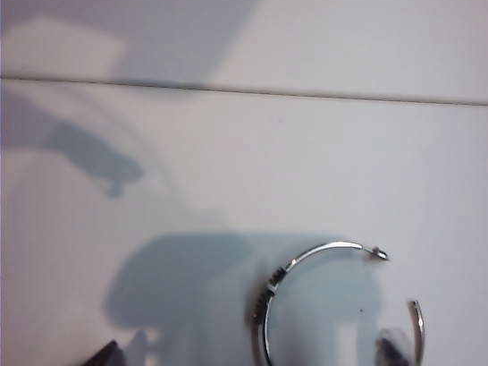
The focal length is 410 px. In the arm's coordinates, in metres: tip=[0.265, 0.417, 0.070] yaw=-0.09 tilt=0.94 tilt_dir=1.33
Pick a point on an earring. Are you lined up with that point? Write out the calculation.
Earring: at (308, 316)
Going straight down, the gripper lands at: (241, 344)
Offset right in the image ~ 0.020 m
Offset up in the image ~ 0.009 m
Image right, in the arm's axes = (cos(yaw), sin(yaw)) = (cos(-0.09), sin(-0.09)) = (0.996, -0.090)
Image up, in the arm's axes = (-sin(yaw), cos(yaw)) = (0.090, 0.996)
Move = offset right * image right + offset up * image up = 0.020 * (0.996, -0.090) + 0.009 * (0.090, 0.996) = (0.021, 0.007) m
Target = tip + move = (0.265, 0.417) + (0.021, 0.007) = (0.286, 0.424) m
Length of the move = sqrt(0.021**2 + 0.007**2) = 0.022 m
Lined up (within 0.02 m)? 0.022 >= 0.02, so no
